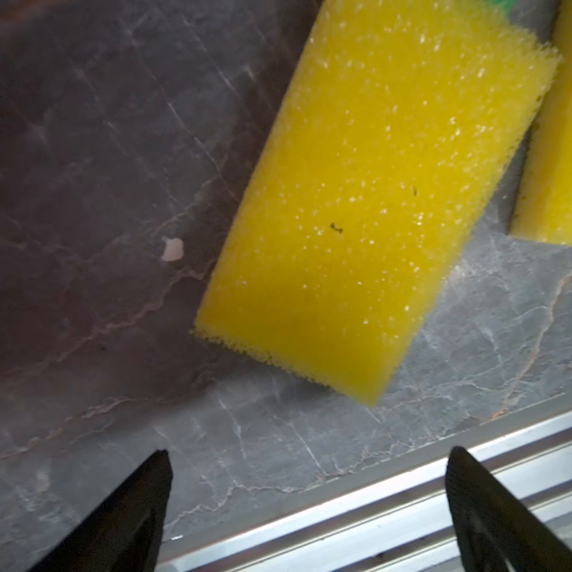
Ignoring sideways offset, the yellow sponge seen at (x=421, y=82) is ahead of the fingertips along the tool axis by four centimetres.
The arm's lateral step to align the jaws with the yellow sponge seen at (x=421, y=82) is three centimetres right.
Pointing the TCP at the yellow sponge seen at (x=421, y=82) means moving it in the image up.
